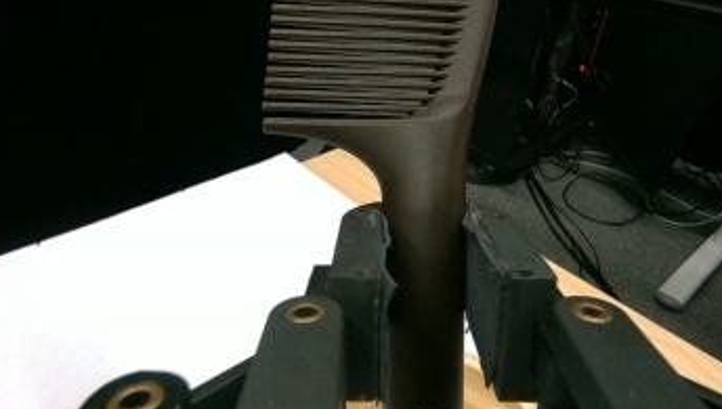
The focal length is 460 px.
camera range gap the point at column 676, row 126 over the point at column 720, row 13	24.3 inches.
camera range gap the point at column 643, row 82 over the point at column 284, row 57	53.6 inches.
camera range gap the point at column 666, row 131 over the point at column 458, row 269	50.5 inches.
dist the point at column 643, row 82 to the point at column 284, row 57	66.9 inches.
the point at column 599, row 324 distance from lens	2.5 inches.
